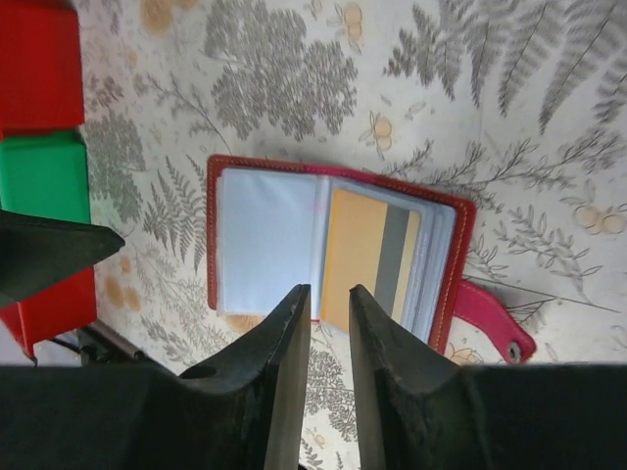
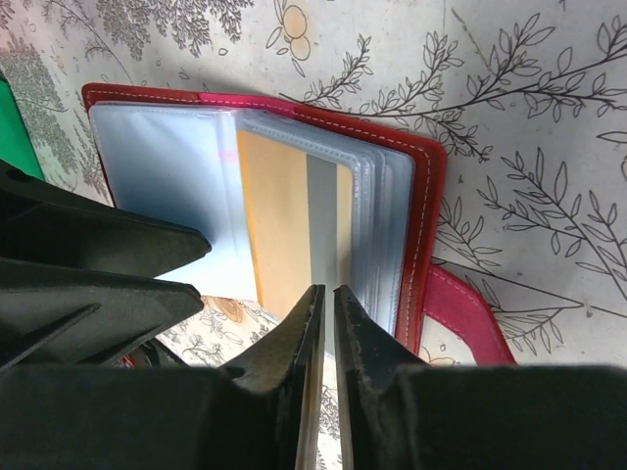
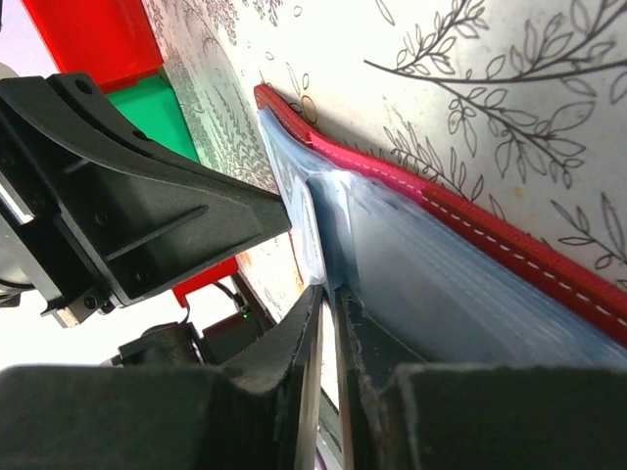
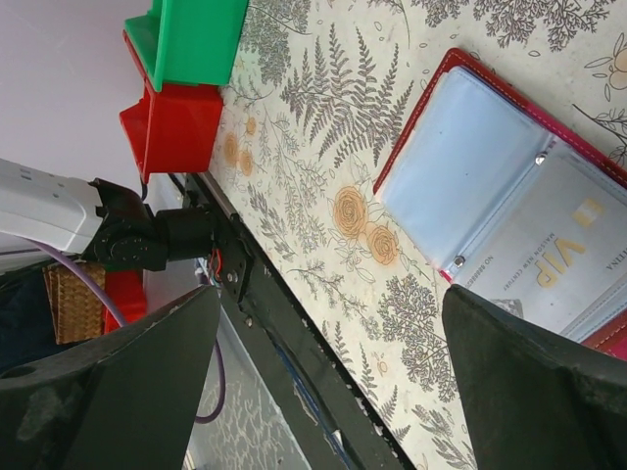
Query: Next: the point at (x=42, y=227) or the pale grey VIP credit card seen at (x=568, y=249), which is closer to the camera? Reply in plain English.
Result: It looks like the pale grey VIP credit card seen at (x=568, y=249) is nearer.
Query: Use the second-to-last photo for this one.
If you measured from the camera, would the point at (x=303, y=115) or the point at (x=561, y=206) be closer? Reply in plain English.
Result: The point at (x=561, y=206) is the nearer one.
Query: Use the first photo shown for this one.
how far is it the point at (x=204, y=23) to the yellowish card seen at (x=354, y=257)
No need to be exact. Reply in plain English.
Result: Around 19 cm, point to point.
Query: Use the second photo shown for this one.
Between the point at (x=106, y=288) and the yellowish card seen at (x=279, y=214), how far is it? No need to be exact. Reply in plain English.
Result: It's about 7 cm.
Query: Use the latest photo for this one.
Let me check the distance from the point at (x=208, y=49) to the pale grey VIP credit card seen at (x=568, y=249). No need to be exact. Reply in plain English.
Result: The distance is about 38 cm.
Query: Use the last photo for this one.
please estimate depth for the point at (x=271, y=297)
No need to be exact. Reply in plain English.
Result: The depth is 44 cm.
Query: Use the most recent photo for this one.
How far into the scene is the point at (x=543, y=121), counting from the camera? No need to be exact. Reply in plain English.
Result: Around 19 cm.
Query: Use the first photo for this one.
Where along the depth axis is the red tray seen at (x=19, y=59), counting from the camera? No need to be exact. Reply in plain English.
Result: Its depth is about 37 cm.
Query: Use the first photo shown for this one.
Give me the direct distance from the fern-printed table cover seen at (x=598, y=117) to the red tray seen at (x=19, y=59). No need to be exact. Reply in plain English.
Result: The distance is about 43 cm.
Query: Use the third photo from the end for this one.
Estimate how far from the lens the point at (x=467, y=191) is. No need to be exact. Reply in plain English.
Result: It's 12 cm away.
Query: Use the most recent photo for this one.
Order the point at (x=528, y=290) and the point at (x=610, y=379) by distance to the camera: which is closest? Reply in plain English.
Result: The point at (x=610, y=379), by the look of it.
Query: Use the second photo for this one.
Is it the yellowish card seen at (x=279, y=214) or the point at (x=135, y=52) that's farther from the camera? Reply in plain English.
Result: I think the point at (x=135, y=52).
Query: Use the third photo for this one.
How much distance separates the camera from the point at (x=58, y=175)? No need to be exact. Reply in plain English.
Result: The point at (x=58, y=175) sits about 17 cm away.
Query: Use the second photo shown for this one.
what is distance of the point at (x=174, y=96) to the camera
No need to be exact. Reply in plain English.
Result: Roughly 18 cm from the viewpoint.
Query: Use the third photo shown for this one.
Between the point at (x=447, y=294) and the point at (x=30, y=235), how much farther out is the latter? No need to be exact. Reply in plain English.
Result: It's 9 cm farther away.
